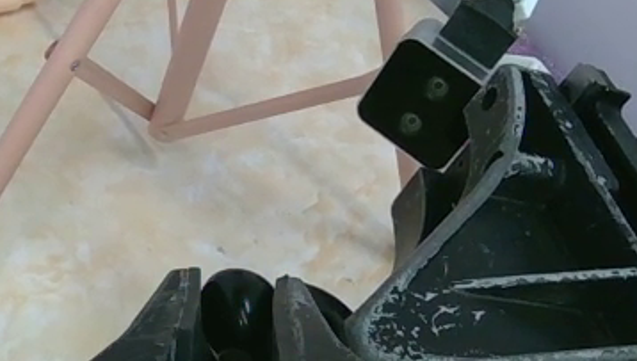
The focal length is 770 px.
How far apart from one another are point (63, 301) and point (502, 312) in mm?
285

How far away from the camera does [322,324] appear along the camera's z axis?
0.384 ft

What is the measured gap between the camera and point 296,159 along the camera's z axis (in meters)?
0.539

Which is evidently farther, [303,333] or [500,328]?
[500,328]

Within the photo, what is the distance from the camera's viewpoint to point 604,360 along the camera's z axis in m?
0.167

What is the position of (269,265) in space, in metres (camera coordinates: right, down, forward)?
(-0.031, 0.052, 0.469)

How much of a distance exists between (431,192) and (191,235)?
23.8cm

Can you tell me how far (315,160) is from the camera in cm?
54.7

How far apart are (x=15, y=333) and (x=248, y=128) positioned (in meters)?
0.227

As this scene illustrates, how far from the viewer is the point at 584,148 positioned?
0.215 meters

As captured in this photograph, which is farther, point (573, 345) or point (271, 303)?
point (573, 345)

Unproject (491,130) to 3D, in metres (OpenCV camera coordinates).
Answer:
(0.048, -0.014, 0.224)

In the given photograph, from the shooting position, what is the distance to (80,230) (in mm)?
432

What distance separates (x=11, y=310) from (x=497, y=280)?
28.8 centimetres

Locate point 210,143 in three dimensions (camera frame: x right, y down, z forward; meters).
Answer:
(-0.074, -0.025, 0.518)

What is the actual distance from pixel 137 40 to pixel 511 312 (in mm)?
443

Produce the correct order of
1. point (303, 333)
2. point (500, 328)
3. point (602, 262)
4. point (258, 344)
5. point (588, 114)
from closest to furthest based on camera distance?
1. point (303, 333)
2. point (258, 344)
3. point (500, 328)
4. point (602, 262)
5. point (588, 114)

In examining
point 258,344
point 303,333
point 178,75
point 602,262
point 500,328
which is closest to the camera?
point 303,333

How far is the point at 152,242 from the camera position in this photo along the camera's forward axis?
0.445 m

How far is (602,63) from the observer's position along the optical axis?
73.8 centimetres

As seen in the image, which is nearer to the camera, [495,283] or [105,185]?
[495,283]

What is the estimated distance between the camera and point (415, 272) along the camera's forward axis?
0.566 ft

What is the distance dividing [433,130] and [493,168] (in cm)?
8.8
